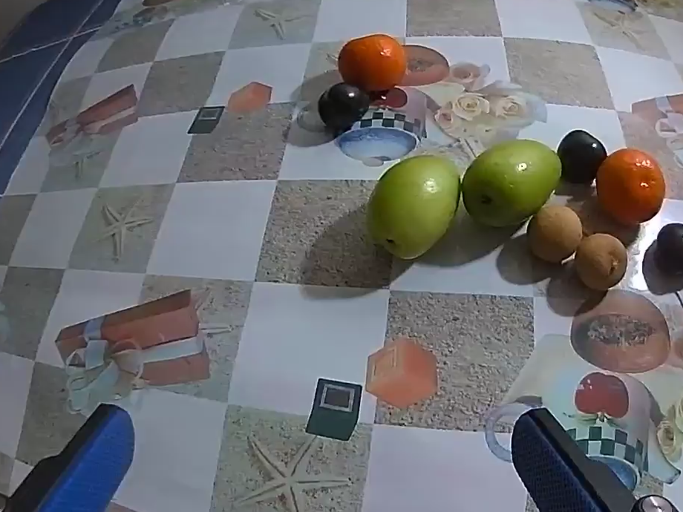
Operator: Width across the green fruit located at column 416, row 196, please. Measure in cm. Roughly is fine. Number only.
Robot: 4
Operator: distance the green fruit located at column 416, row 196 and the orange located at column 630, row 185
Measure in cm. Roughly is fine. Number only.
Robot: 10
